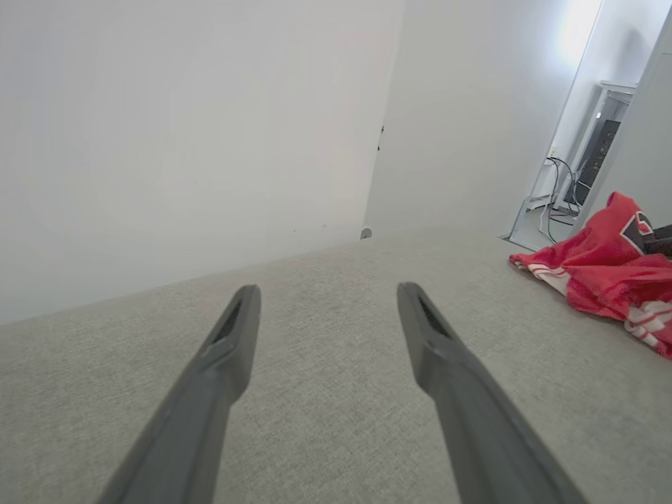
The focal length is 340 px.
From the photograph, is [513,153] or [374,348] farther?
[513,153]

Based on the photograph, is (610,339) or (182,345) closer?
(182,345)

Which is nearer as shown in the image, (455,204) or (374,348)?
(374,348)

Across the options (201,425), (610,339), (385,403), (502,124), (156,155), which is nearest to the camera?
(201,425)

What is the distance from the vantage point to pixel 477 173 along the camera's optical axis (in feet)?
3.493

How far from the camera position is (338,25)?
19.87 inches

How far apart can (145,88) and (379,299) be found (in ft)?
1.099

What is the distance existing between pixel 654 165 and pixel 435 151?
939 millimetres

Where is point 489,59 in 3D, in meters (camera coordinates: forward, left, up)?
(0.869, -0.386, 0.483)

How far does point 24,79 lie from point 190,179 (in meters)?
0.182

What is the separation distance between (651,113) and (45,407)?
1718mm

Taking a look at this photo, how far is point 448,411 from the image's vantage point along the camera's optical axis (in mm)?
72

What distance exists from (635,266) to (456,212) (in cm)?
76.8

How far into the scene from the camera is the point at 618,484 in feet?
0.593

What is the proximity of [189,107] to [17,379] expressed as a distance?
0.330 m

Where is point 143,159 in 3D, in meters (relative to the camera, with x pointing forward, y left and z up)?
(0.396, 0.222, 0.107)

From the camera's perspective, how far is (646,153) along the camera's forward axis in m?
1.210

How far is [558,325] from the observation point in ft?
1.051

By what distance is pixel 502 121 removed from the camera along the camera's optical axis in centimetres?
102.5

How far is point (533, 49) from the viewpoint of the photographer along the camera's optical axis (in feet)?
3.152

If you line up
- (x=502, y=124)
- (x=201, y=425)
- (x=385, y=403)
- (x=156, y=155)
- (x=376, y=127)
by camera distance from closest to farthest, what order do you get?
(x=201, y=425)
(x=385, y=403)
(x=156, y=155)
(x=376, y=127)
(x=502, y=124)

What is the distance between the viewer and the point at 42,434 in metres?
0.157

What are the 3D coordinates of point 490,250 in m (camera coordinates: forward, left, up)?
(0.484, -0.218, 0.002)
